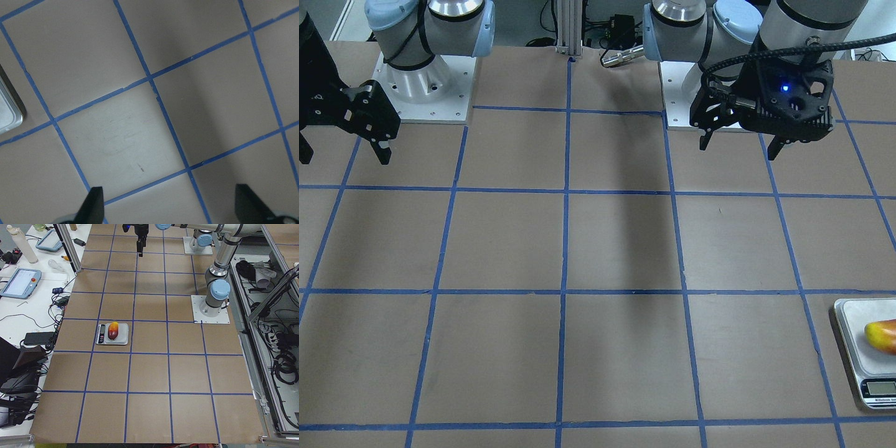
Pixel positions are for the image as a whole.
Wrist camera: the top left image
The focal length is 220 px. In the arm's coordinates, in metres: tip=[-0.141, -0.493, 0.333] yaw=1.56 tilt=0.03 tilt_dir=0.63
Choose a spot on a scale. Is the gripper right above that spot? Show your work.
Scale: pixel (9, 110)
Going straight down, the gripper lands at: (154, 117)
Error right in the picture ≈ -0.305 m
Error up in the picture ≈ 0.030 m
Picture right, in the arm's axes = (cos(yaw), sin(yaw)) = (cos(1.56), sin(1.56)) = (0.011, 1.000)
Picture up, in the arm's axes = (-sin(yaw), cos(yaw)) = (-1.000, 0.011)
Move = error right × picture right + error up × picture up = -0.305 × (0.011, 1.000) + 0.030 × (-1.000, 0.011) = (-0.033, -0.305) m
Target = tip + move = (-0.141, -0.493) + (-0.033, -0.305) = (-0.174, -0.798) m
Distance to move = √((-0.033)² + (-0.305)²) = 0.307 m
Lined up (within 0.02 m)? 0.307 ≥ 0.02, so no
